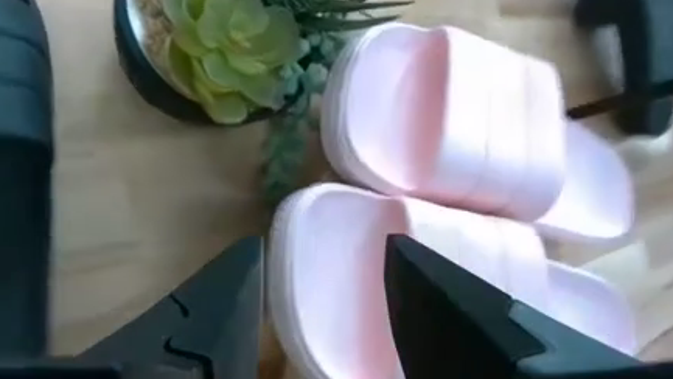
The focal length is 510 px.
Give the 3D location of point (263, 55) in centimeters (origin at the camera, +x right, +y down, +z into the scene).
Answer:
(-3.3, -6.0, 22.0)

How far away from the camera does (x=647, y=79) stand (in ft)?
1.60

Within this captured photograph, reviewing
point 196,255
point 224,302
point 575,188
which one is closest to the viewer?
point 224,302

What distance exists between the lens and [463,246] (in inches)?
9.61

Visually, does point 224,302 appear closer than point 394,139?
Yes

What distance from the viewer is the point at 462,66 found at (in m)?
0.27

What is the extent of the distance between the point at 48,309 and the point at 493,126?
227 millimetres

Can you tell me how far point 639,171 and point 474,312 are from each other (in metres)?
0.56

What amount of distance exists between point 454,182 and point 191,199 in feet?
0.46

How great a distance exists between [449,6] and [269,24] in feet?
0.82

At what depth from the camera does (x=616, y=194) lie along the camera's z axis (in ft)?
1.21

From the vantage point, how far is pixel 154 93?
224 millimetres

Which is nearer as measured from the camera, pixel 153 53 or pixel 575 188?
pixel 153 53

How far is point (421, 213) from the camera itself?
0.803 feet

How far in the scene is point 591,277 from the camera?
34.7 cm

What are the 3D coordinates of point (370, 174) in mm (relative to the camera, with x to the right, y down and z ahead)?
(16, -7, 249)

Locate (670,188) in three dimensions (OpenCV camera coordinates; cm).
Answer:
(36.6, -0.2, 58.8)

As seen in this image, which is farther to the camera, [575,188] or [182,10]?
[575,188]

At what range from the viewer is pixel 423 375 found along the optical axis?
3.40 inches

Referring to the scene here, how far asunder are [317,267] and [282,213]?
30 mm

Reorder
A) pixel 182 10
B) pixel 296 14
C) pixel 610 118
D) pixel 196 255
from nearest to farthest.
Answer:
pixel 182 10 < pixel 296 14 < pixel 196 255 < pixel 610 118

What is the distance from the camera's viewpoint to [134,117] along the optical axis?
0.26m

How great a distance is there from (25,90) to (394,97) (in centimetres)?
17.3
